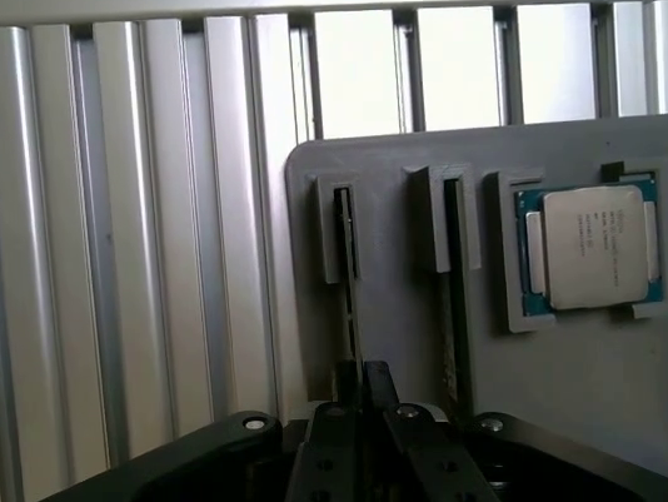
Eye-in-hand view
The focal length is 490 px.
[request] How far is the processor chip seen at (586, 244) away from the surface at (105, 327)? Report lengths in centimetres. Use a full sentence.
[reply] The real-world distance between the processor chip seen at (586, 244) and the surface at (105, 327) is approximately 17.4 centimetres.
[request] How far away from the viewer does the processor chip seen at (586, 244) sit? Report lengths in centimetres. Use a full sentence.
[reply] Seen from the camera, the processor chip seen at (586, 244) lies at a depth of 17.2 centimetres.
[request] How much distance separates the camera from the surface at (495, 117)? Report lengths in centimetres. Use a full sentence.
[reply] The surface at (495, 117) sits 19.0 centimetres from the camera.
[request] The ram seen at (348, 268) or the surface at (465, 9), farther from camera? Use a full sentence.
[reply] Seen from the camera, of the ram seen at (348, 268) and the surface at (465, 9) the further one is the surface at (465, 9).
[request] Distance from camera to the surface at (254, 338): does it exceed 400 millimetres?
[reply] No
